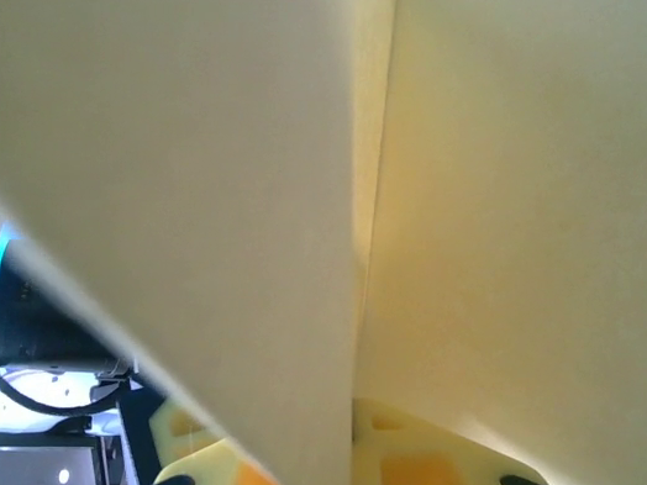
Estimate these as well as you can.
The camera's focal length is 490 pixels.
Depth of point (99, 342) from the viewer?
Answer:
It's about 0.210 m away.
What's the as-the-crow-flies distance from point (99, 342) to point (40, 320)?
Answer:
Somewhere around 0.025 m.
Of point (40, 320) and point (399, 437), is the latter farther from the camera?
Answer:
No.
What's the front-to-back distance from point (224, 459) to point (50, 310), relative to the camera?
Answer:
Something like 0.136 m.
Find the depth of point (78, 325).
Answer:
That's 0.207 m.
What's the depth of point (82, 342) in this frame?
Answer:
About 0.206 m from the camera.
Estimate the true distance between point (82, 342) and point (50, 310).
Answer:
About 0.019 m.
